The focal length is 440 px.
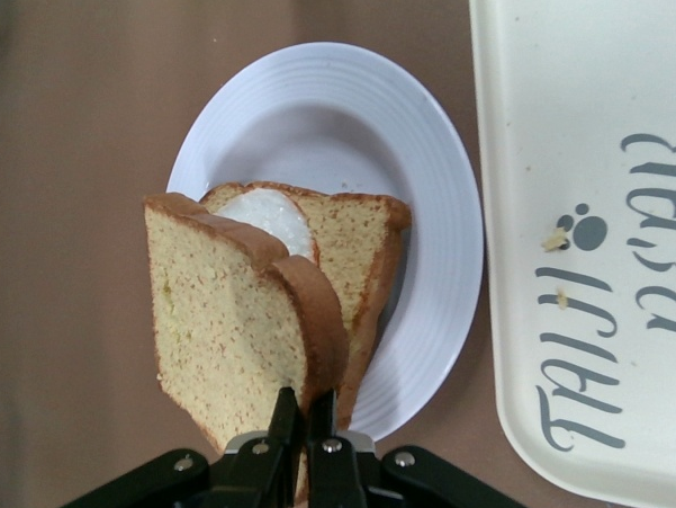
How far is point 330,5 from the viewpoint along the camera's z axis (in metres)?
0.267

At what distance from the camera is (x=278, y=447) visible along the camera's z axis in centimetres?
11.7

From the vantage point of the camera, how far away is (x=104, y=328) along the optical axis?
1.320ft

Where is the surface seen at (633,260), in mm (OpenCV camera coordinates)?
(121, 3, 176)

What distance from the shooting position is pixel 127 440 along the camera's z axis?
1.233 ft

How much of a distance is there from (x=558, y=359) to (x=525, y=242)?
0.053 m

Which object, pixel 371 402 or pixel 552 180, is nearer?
pixel 552 180

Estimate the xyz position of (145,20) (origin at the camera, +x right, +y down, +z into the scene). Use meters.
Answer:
(-0.171, -0.207, 0.381)

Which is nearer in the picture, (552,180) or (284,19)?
(552,180)

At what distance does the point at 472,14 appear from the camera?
0.674ft

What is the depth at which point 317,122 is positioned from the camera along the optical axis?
9.72 inches

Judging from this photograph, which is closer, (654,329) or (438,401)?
(654,329)

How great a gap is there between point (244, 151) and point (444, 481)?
22.7 cm

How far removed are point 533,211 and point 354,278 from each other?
0.088 meters

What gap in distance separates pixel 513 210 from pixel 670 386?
9.3 cm

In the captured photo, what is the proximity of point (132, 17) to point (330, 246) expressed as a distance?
33.1 cm

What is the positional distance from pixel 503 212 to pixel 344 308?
0.288ft

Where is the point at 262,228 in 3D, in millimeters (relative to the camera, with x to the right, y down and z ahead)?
(-41, -14, 239)

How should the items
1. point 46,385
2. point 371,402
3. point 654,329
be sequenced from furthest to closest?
point 46,385
point 371,402
point 654,329

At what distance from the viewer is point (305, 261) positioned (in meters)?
0.157

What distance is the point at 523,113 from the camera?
200 millimetres

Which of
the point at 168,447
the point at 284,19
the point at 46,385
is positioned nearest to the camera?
the point at 284,19

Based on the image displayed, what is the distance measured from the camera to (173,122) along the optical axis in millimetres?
353
